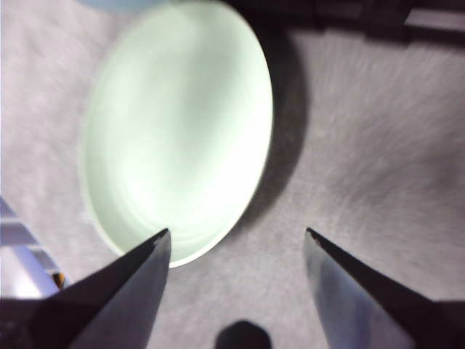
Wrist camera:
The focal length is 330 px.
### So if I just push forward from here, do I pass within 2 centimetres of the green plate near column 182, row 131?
No.

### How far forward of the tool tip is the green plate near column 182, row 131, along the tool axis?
14.7 centimetres.

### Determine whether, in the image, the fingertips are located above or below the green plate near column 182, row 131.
Below.

